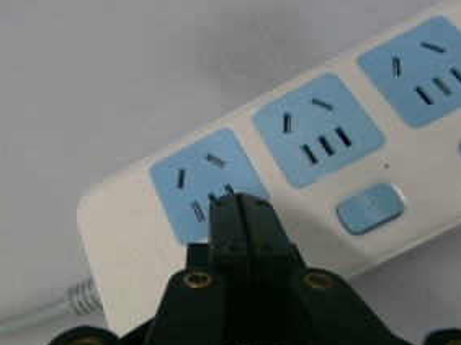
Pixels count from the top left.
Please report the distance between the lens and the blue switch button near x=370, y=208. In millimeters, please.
Around 108 millimetres
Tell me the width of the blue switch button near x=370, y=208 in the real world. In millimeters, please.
Around 11 millimetres
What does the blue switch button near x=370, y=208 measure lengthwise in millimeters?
Around 19 millimetres
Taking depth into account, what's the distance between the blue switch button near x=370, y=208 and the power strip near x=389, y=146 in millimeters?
Around 22 millimetres
